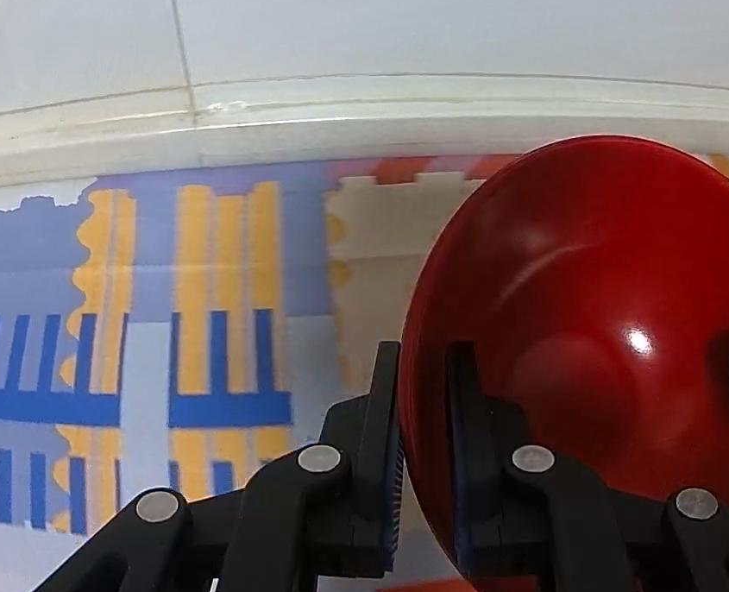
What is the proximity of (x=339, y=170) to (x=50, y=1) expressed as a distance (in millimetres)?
191

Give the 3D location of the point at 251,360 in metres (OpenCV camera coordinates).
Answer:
(-0.056, 0.032, 0.258)

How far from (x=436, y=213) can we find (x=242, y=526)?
0.25m

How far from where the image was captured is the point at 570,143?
119 mm

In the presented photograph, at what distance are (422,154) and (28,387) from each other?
265 millimetres

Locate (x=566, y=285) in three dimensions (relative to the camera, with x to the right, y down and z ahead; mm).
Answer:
(58, -2, 144)

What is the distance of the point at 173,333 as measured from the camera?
26.3cm

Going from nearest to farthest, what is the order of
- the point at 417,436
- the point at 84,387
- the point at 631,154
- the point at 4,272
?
1. the point at 417,436
2. the point at 631,154
3. the point at 84,387
4. the point at 4,272

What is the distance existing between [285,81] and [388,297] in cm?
13.1

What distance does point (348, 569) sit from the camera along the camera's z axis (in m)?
0.07

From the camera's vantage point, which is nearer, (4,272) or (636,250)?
(636,250)

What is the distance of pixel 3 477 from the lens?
0.709 ft

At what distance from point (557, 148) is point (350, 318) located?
168mm

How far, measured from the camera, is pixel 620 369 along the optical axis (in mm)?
145

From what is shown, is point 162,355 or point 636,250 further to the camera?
point 162,355

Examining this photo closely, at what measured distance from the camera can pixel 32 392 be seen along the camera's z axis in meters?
0.24

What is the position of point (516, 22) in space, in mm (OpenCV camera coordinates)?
(80, -146, 250)

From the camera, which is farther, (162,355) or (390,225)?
(390,225)

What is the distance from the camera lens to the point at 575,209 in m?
0.13

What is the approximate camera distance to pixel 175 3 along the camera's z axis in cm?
21.9

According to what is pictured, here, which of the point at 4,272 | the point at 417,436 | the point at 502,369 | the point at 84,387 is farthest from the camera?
the point at 4,272

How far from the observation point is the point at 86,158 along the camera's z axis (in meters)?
0.28

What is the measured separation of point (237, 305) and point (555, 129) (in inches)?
8.55
